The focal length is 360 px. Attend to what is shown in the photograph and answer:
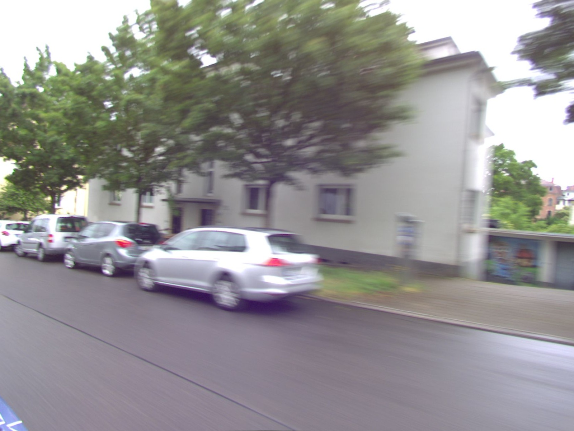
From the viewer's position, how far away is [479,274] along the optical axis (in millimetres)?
12229

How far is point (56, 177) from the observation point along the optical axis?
1795 cm

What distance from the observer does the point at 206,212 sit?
56.1ft

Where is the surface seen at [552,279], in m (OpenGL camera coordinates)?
(11.20, -2.62, -15.76)

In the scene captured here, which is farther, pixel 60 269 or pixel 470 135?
pixel 60 269

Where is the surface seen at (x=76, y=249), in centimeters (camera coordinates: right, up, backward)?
(-682, -108, -1124)

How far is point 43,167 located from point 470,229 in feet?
68.7

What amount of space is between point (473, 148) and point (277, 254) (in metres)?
7.33

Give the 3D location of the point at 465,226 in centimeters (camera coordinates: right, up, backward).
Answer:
(498, -30, -1031)

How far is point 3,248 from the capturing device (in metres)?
16.7

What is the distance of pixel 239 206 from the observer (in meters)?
15.6

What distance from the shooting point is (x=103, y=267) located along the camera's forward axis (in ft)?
32.9

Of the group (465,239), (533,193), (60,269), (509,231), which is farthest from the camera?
(533,193)

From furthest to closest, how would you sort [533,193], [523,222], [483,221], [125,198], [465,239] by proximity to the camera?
[533,193] > [523,222] > [125,198] > [483,221] > [465,239]

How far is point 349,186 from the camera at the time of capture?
12.6 meters

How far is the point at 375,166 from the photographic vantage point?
963cm

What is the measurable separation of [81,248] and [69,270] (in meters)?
0.85

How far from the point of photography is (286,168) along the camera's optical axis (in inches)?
390

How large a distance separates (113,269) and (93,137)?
24.2ft

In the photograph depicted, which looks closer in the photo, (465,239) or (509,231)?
(465,239)

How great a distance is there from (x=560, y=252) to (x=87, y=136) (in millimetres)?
20277

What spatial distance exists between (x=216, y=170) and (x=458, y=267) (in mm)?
10783
